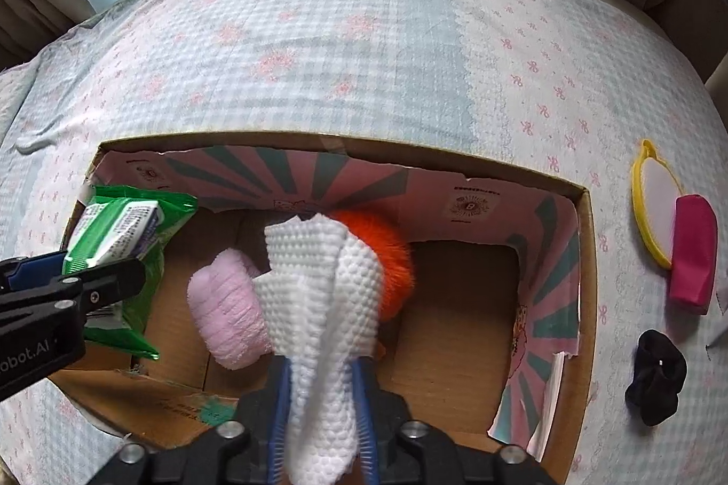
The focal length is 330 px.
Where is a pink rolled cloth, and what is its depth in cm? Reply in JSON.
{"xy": [228, 315], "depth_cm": 20.3}
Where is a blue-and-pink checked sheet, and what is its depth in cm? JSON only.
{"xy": [318, 53], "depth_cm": 27.9}
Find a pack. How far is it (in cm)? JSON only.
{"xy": [121, 239], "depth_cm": 13.8}
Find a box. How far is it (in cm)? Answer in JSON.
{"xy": [580, 293], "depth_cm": 11.8}
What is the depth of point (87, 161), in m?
0.33
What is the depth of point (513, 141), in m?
0.23
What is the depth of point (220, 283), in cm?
20.7
